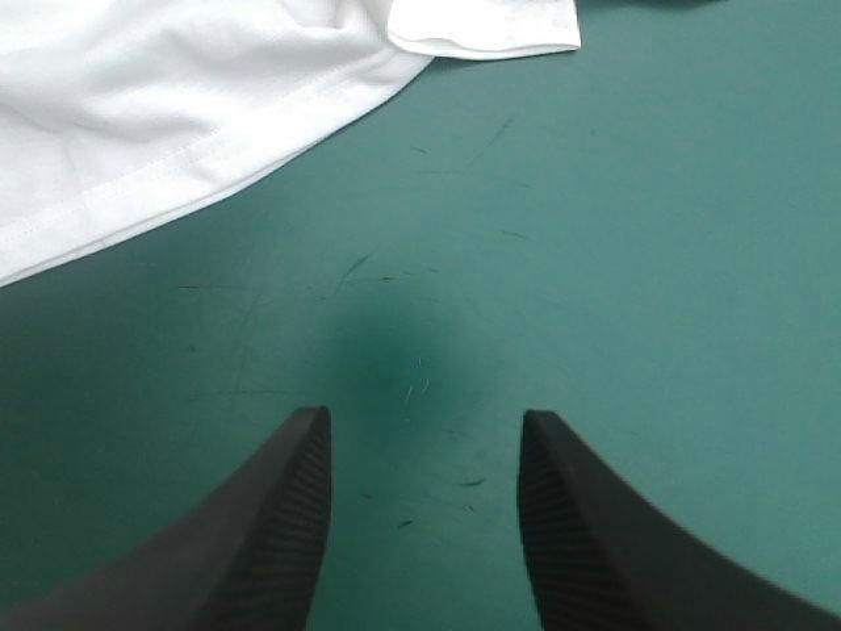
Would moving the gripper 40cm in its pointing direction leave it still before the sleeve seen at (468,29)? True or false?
false
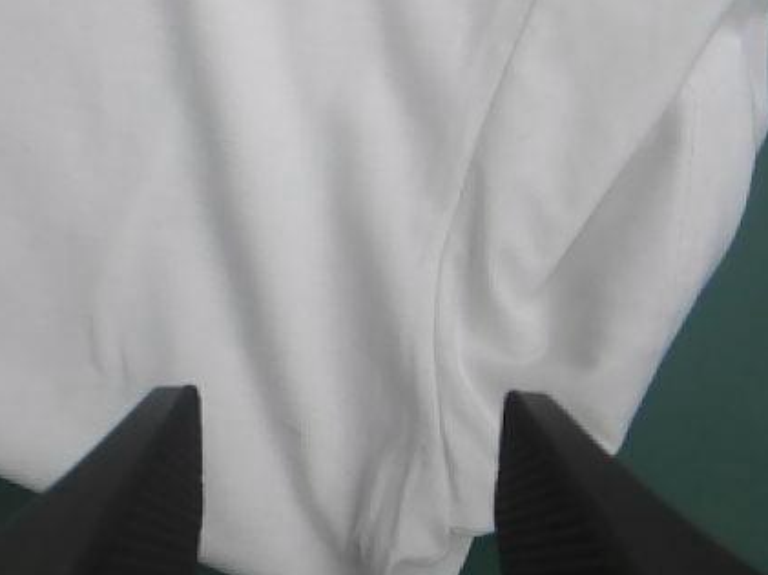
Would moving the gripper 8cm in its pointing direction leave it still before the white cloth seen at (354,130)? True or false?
true
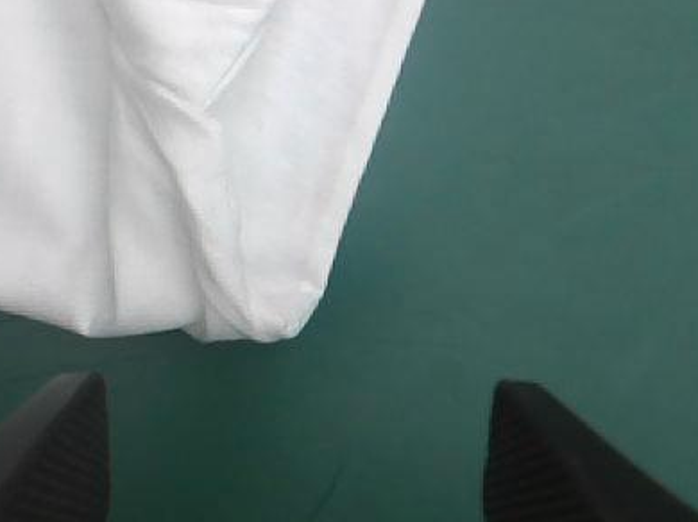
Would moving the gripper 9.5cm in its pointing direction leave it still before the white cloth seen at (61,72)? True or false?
true
